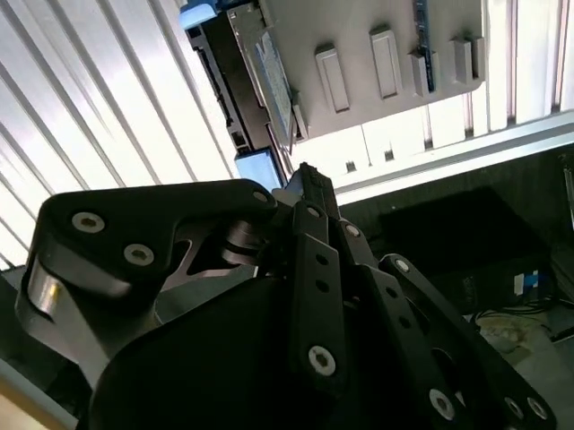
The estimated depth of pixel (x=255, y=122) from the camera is 7 in.
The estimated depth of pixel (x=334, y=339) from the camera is 3 in.
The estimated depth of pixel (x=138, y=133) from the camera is 14 in.
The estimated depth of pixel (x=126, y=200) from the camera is 3 in.
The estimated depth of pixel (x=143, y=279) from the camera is 3 in.
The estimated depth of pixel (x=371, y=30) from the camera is 11 in.
